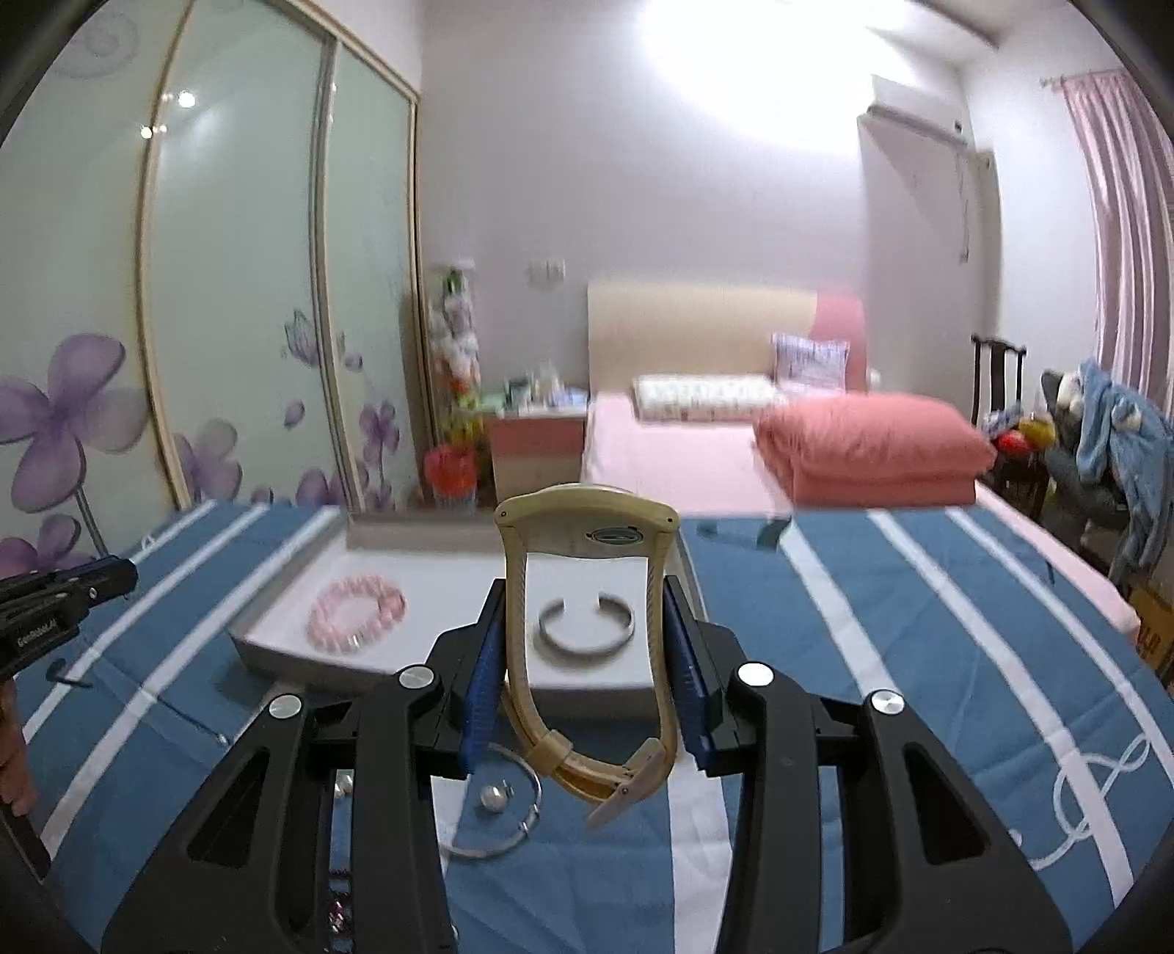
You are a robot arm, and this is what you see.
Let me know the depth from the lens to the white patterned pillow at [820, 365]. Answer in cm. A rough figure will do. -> 198 centimetres.
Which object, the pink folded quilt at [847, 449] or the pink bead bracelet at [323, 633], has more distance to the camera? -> The pink folded quilt.
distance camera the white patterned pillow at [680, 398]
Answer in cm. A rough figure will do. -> 184 centimetres.
